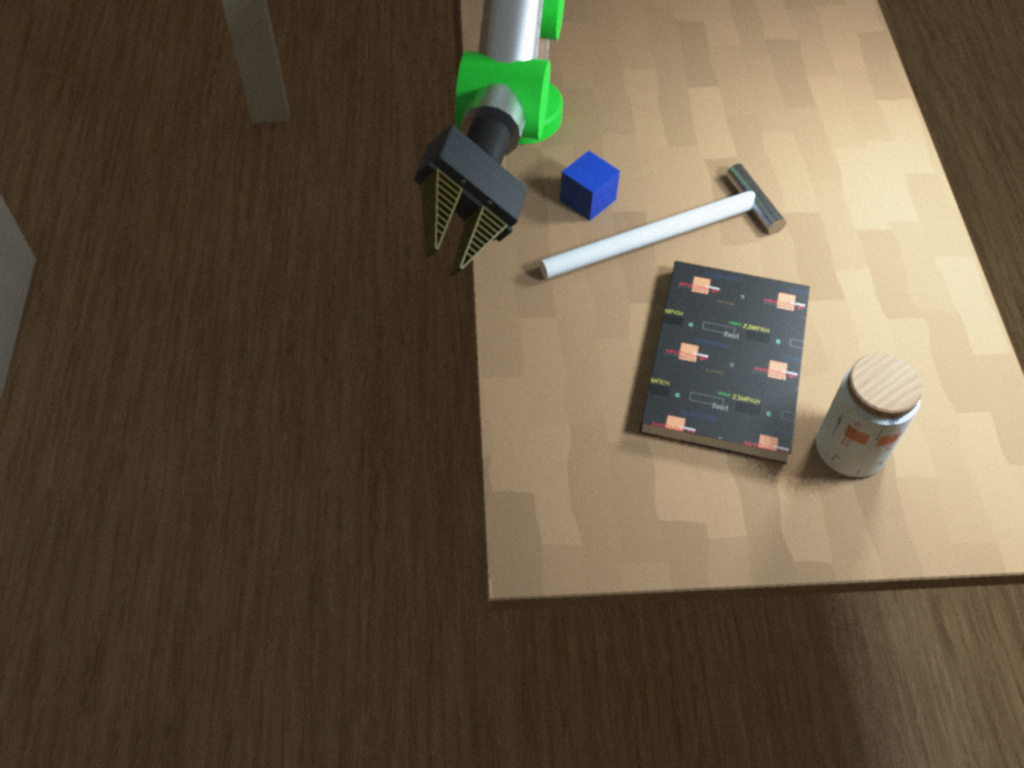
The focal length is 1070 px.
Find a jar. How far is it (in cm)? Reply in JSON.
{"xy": [869, 414], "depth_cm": 111.1}
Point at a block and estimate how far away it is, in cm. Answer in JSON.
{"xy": [589, 185], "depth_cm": 138.1}
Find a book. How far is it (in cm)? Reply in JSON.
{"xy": [728, 362], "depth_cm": 126.7}
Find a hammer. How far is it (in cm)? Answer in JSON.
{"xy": [674, 225], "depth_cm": 138.6}
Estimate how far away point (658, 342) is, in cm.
128.3
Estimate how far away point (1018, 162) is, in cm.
259.8
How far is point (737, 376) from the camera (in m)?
1.26
